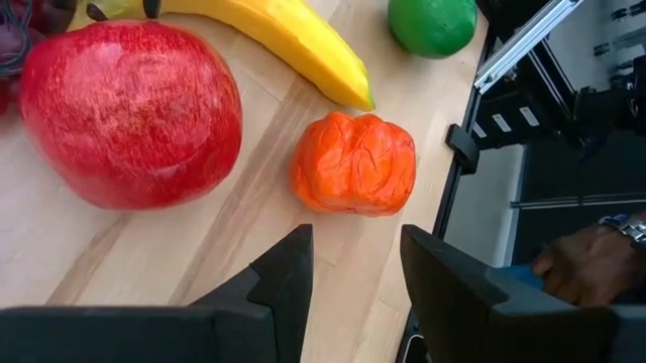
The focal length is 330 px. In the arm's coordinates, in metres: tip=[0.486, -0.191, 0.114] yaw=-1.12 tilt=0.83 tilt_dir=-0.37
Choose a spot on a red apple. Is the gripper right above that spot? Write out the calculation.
Red apple: pixel (131, 109)
Spot straight below the gripper: (228, 243)
Error right in the picture: about -0.064 m
Error up in the picture: about 0.043 m
Picture right, in the arm's axes = (cos(yaw), sin(yaw)) = (cos(-1.12), sin(-1.12)) = (0.436, -0.900)
Picture up, in the arm's axes = (-sin(yaw), cos(yaw)) = (0.900, 0.436)
Move = error right * picture right + error up * picture up = -0.064 * (0.436, -0.900) + 0.043 * (0.900, 0.436) = (0.011, 0.076) m
Goal = tip + move = (0.486, -0.191) + (0.011, 0.076) = (0.497, -0.115) m
Distance to move = sqrt(0.011^2 + 0.076^2) = 0.077 m
Lined up (within 0.02 m)? 0.077 >= 0.02, so no
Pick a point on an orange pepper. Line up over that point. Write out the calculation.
Orange pepper: pixel (353, 162)
Spot straight below the gripper: (228, 243)
Error right in the picture: about 0.040 m
Error up in the picture: about 0.041 m
Picture right, in the arm's axes = (cos(yaw), sin(yaw)) = (cos(-1.12), sin(-1.12)) = (0.436, -0.900)
Picture up, in the arm's axes = (-sin(yaw), cos(yaw)) = (0.900, 0.436)
Move = error right * picture right + error up * picture up = 0.040 * (0.436, -0.900) + 0.041 * (0.900, 0.436) = (0.054, -0.018) m
Goal = tip + move = (0.486, -0.191) + (0.054, -0.018) = (0.540, -0.209) m
Distance to move = sqrt(0.054^2 + (-0.018)^2) = 0.057 m
Lined up before the move (within 0.02 m)? 0.057 >= 0.02, so no
